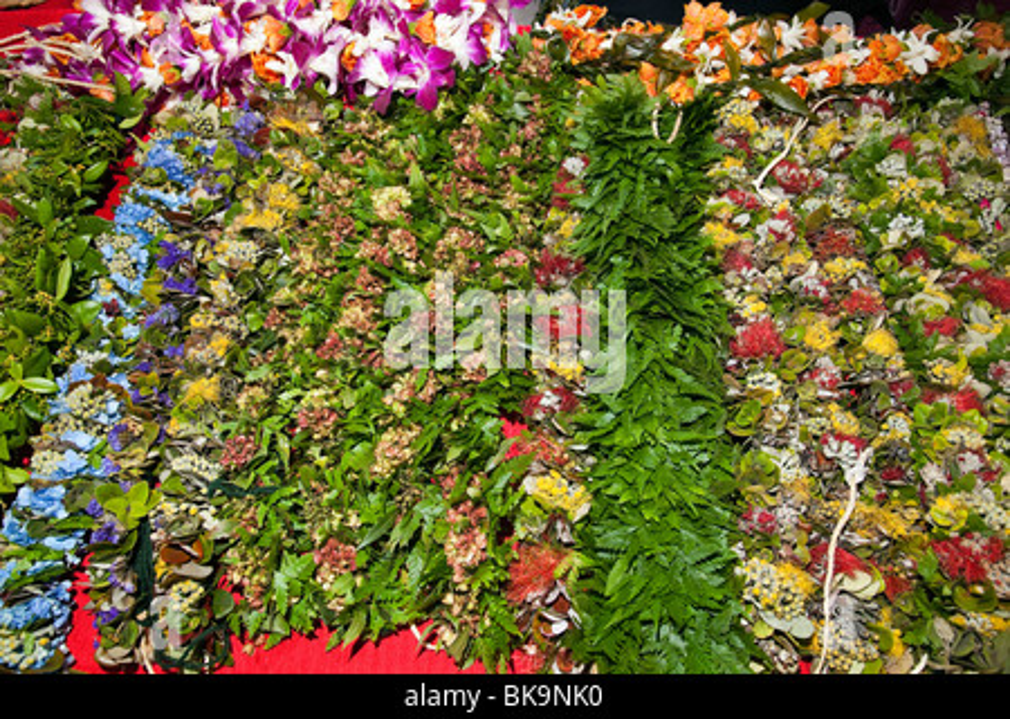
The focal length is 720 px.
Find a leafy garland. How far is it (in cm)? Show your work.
Location: (658, 396)
Edge pixels: (631, 77), (667, 670)
Span in the image = sqrt((667 - 631)**2 + (670 - 77)**2) = 594 px
Real span ~ 50.0 cm
Depth = focal length * real span / span in the image = 720 * 50.0 / 594 = 60.6 cm
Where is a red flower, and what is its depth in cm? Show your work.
Location: (968, 556)
Edge pixels: (937, 558), (1002, 553)
Span in the image = sqrt((1002 - 937)**2 + (558 - 553)**2) = 65 px
Real span ~ 5.3 cm
Depth = focal length * real span / span in the image = 720 * 5.3 / 65 = 58.7 cm
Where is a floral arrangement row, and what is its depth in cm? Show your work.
Location: (315, 389)
Edge pixels: (265, 645), (400, 106)
Span in the image = sqrt((400 - 265)**2 + (645 - 106)**2) = 556 px
Real span ~ 50.1 cm
Depth = focal length * real span / span in the image = 720 * 50.1 / 556 = 64.9 cm
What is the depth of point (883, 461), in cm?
63.0
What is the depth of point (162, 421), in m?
0.660
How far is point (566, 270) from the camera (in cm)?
68.6
